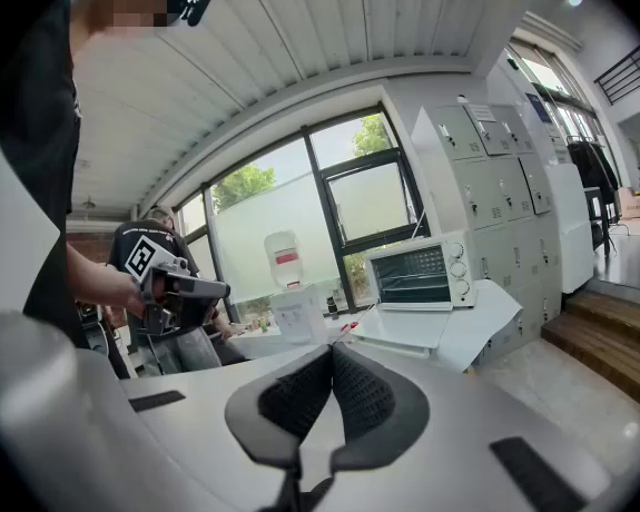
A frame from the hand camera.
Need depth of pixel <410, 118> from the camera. 1.2 m.
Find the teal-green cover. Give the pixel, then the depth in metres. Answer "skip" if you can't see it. skip
